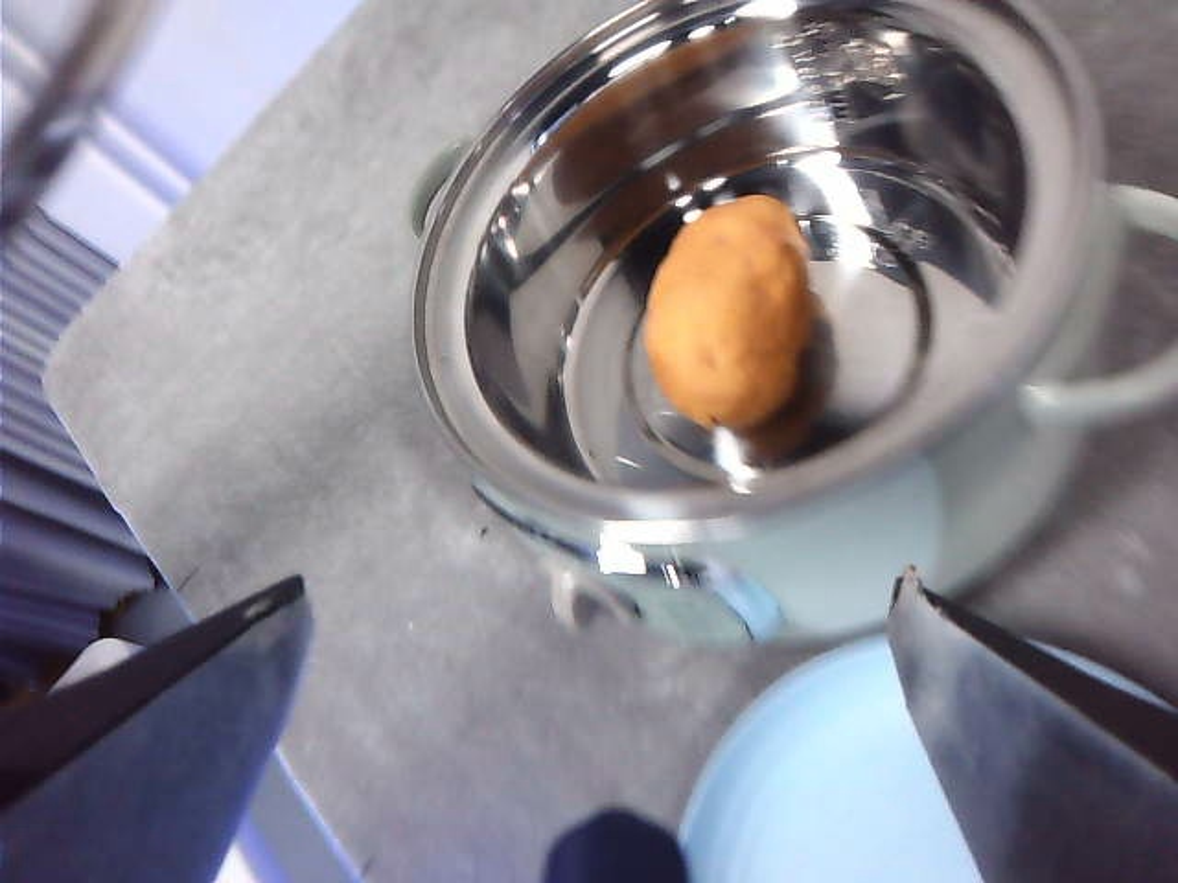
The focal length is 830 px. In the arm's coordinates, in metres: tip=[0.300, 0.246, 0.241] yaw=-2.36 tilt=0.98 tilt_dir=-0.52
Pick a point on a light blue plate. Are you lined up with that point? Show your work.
Light blue plate: pixel (819, 790)
Going straight down, the gripper lands at: (820, 807)
Offset right in the image ≈ 0.000 m
Offset up in the image ≈ 0.006 m
Image right, in the arm's axes = (cos(yaw), sin(yaw)) = (cos(-2.36), sin(-2.36)) = (-0.710, -0.704)
Image up, in the arm's axes = (-sin(yaw), cos(yaw)) = (0.704, -0.710)
Move = offset right * image right + offset up * image up = 0.000 * (-0.710, -0.704) + 0.006 * (0.704, -0.710) = (0.004, -0.004) m
Goal = tip + move = (0.300, 0.246) + (0.004, -0.004) = (0.304, 0.242) m
Length of the move = sqrt(0.004^2 + (-0.004)^2) = 0.006 m
Lined up (within 0.02 m)? 0.006 < 0.02, so yes
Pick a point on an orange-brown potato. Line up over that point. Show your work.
Orange-brown potato: pixel (729, 311)
Going straight down, the gripper lands at: (820, 807)
Offset right in the image ≈ 0.004 m
Offset up in the image ≈ 0.153 m
Image right, in the arm's axes = (cos(yaw), sin(yaw)) = (cos(-2.36), sin(-2.36)) = (-0.710, -0.704)
Image up, in the arm's axes = (-sin(yaw), cos(yaw)) = (0.704, -0.710)
Move = offset right * image right + offset up * image up = 0.004 * (-0.710, -0.704) + 0.153 * (0.704, -0.710) = (0.105, -0.111) m
Goal = tip + move = (0.300, 0.246) + (0.105, -0.111) = (0.405, 0.135) m
Length of the move = sqrt(0.105^2 + (-0.111)^2) = 0.153 m
Lined up before moving (within 0.02 m)? 0.153 >= 0.02, so no
